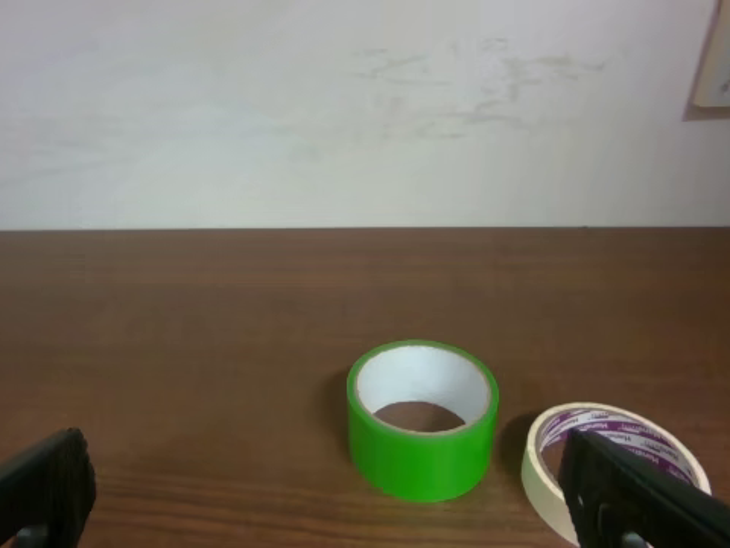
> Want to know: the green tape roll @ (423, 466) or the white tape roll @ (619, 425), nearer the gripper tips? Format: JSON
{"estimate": "green tape roll"}
